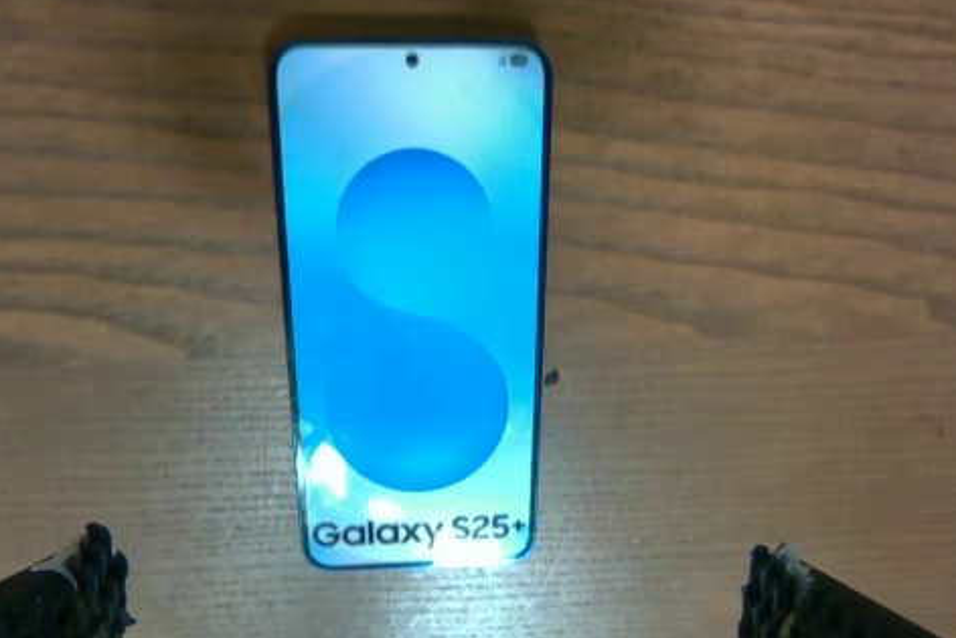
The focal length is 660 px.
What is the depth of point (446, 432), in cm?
20.2
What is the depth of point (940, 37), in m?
0.193
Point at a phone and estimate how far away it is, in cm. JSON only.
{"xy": [408, 116], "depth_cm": 17.6}
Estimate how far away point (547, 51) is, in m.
0.184
